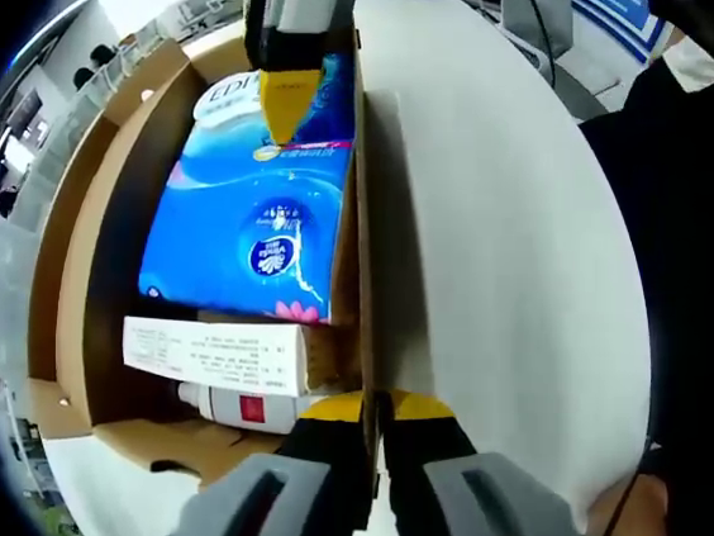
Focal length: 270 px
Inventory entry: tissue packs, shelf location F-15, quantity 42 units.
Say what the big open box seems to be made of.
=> Brown cardboard
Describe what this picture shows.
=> A gripper's yellow-tipped fingers are at the edge of an open cardboard box holding a blue pack, a small white carton and a white bottle, on a white table in what looks like an office.
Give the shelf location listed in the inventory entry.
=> F-15
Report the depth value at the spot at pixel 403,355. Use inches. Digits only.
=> 5.9
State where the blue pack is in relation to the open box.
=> The blue pack is inside the open box.
